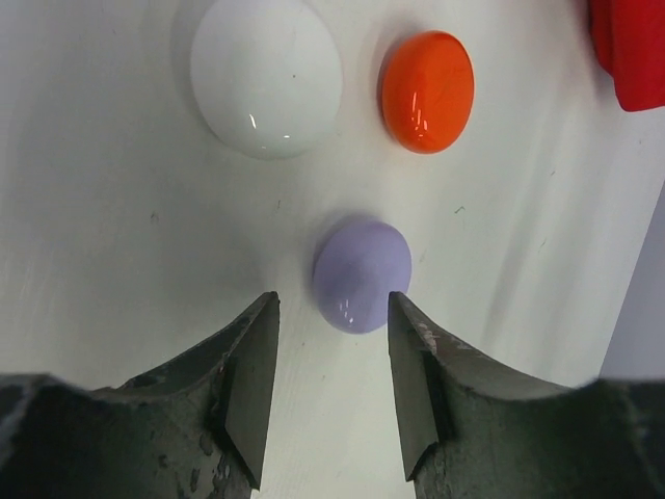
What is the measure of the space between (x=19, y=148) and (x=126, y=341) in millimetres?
60

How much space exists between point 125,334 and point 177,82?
7.6 centimetres

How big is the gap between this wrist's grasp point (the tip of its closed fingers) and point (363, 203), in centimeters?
4.9

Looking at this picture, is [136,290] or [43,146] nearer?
[43,146]

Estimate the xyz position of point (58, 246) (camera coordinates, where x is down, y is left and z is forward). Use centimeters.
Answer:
(0.0, 7.3, 10.5)

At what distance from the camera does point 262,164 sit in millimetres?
139

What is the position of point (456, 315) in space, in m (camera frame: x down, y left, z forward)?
(0.042, -0.074, 0.256)

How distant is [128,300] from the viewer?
0.393ft

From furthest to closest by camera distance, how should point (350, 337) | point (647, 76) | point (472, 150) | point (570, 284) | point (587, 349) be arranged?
point (587, 349)
point (570, 284)
point (647, 76)
point (472, 150)
point (350, 337)

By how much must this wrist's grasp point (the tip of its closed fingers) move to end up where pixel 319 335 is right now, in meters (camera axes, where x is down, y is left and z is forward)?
(0.019, 0.006, 0.028)

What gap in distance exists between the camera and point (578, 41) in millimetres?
279

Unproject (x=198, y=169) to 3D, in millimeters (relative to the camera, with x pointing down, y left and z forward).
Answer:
(-24, 43, 125)

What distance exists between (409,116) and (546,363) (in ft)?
1.137

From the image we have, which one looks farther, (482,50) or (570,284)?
(570,284)

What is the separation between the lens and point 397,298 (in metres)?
0.136

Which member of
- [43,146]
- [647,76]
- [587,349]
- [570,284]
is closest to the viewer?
[43,146]

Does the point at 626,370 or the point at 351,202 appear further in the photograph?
the point at 626,370

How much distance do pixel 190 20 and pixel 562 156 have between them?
29.0cm

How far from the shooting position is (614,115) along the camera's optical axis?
36.6cm

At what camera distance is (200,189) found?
0.127 meters

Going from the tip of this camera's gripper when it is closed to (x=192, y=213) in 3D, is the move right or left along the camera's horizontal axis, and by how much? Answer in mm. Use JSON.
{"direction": "left", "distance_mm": 44}

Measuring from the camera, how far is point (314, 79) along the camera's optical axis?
0.400 feet

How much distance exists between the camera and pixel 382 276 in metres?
0.170

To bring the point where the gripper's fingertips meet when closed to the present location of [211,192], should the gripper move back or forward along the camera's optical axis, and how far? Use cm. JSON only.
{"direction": "back", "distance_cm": 2.0}

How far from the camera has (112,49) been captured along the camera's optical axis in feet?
0.336

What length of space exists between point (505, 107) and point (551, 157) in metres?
0.083

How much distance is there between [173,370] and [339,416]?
138mm
